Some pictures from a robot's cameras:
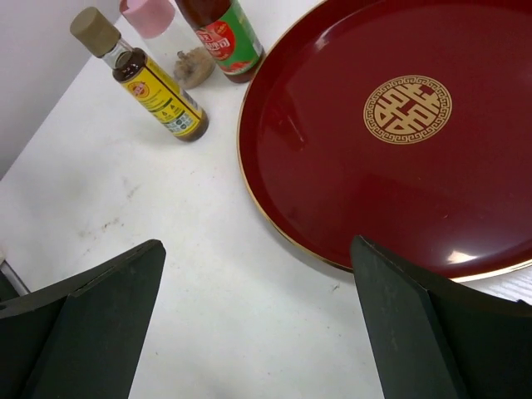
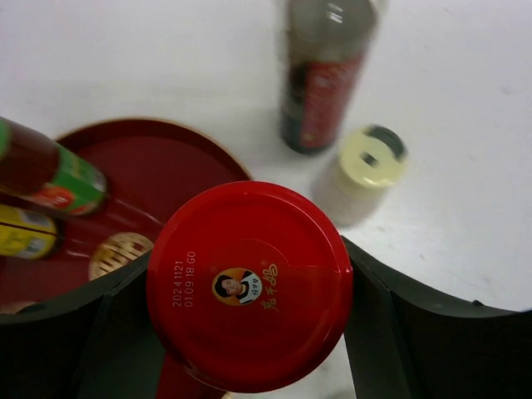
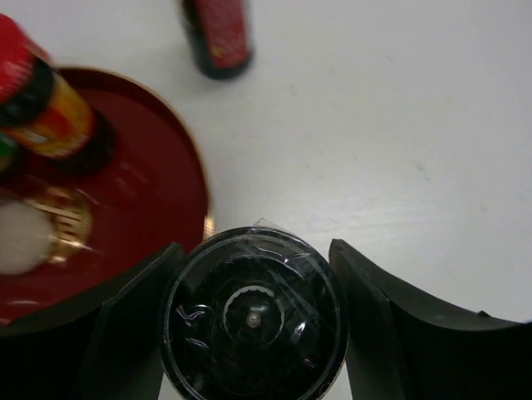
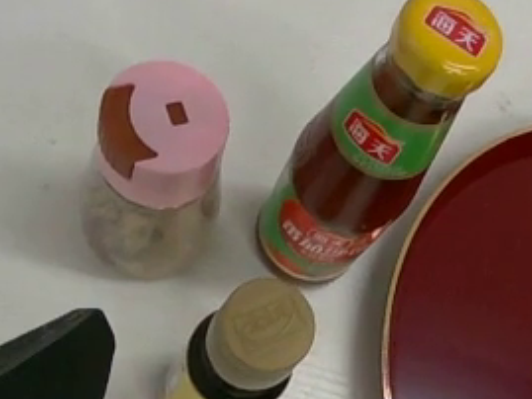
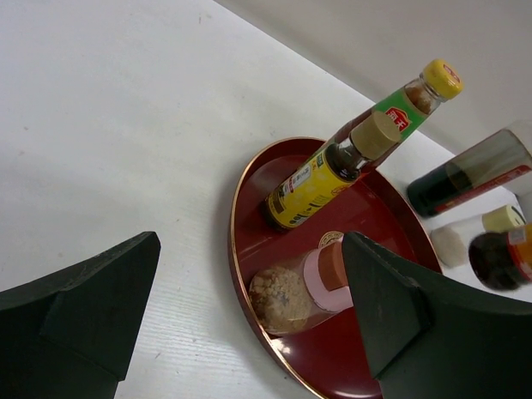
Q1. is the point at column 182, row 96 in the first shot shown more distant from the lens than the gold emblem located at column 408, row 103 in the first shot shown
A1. yes

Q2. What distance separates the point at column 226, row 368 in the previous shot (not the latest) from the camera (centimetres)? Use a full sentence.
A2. The camera sees the point at column 226, row 368 in the previous shot (not the latest) at a depth of 23.3cm.

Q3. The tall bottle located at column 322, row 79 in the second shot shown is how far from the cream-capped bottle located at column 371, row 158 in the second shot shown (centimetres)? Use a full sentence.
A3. Between the cream-capped bottle located at column 371, row 158 in the second shot shown and the tall bottle located at column 322, row 79 in the second shot shown, the distance is 6.3cm.

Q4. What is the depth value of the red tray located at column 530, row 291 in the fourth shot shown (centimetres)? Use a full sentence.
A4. Relative to the camera, the red tray located at column 530, row 291 in the fourth shot shown sits at a depth of 40.8cm.

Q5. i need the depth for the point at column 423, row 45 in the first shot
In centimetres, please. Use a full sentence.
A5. Judging by eye, the point at column 423, row 45 in the first shot is 29.6cm from the camera.

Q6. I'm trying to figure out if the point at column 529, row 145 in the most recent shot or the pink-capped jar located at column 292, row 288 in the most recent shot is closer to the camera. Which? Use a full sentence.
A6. Out of the point at column 529, row 145 in the most recent shot and the pink-capped jar located at column 292, row 288 in the most recent shot, closest to the camera is the pink-capped jar located at column 292, row 288 in the most recent shot.

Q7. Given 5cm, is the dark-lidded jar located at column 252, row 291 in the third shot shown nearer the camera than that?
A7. no

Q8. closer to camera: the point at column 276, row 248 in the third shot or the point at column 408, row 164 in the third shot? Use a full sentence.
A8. Comparing the point at column 276, row 248 in the third shot with the point at column 408, row 164 in the third shot, the nearer to the camera is the point at column 276, row 248 in the third shot.

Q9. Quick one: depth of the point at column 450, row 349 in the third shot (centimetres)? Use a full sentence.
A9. The estimated depth of the point at column 450, row 349 in the third shot from the camera is 5.0cm.

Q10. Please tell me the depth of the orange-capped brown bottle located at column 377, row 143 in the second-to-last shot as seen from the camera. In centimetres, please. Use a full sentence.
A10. The distance between the camera and the orange-capped brown bottle located at column 377, row 143 in the second-to-last shot comes out to 26.1cm.

